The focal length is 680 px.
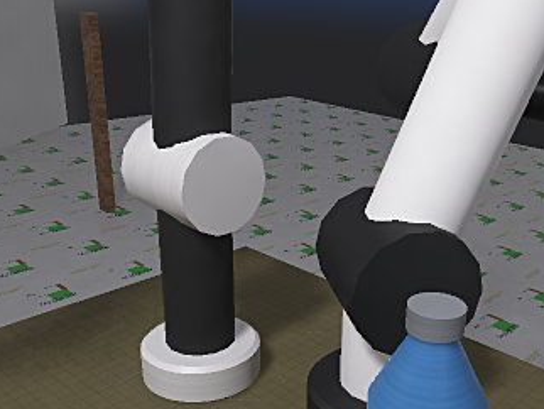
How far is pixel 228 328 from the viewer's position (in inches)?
22.58

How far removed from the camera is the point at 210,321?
55.8 centimetres

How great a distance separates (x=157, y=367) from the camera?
557 millimetres

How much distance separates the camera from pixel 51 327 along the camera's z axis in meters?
0.689

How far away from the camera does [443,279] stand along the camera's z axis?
17.45 inches

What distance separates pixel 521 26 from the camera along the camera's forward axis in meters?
0.414
